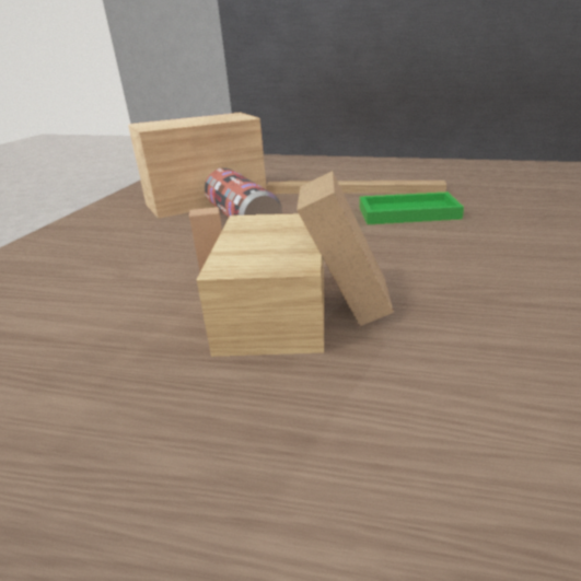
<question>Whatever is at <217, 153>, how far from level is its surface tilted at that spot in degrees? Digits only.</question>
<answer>90</answer>
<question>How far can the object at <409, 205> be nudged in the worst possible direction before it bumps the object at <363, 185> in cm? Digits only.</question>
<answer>5</answer>
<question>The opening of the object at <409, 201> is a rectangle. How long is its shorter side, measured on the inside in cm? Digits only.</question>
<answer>5</answer>
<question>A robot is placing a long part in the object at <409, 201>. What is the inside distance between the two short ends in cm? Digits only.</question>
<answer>11</answer>
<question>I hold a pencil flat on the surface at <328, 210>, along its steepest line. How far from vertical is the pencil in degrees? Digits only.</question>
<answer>0</answer>
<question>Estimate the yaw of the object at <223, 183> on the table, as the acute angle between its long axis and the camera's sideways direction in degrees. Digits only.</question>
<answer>64</answer>
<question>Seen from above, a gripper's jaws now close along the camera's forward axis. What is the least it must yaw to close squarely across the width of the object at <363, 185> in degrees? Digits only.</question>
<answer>8</answer>
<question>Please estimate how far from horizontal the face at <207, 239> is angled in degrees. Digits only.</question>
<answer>90</answer>
